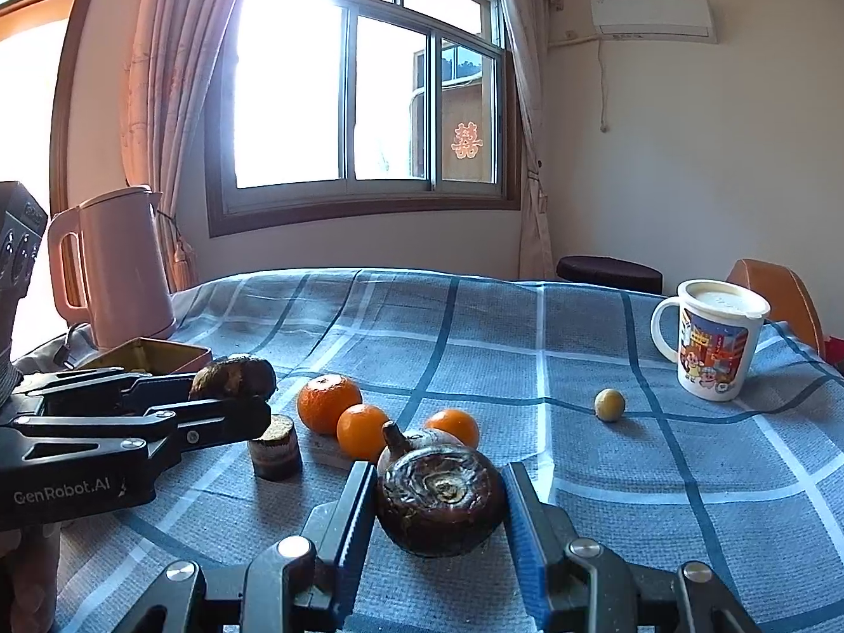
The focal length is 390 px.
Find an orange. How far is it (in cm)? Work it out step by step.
Position in the image: (323, 399)
Edges: (306, 425), (345, 378)
Apparent span = sqrt((345 - 306)**2 + (425 - 378)**2) = 61 px
True span ~ 4.4 cm
Depth = focal length * true span / apparent span = 390 * 4.4 / 61 = 28.1 cm
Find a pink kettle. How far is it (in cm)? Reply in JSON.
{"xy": [118, 296], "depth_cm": 39.8}
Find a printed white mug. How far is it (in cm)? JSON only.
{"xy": [721, 316], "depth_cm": 26.6}
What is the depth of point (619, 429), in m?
0.274
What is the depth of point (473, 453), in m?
0.115
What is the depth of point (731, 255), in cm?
170.8
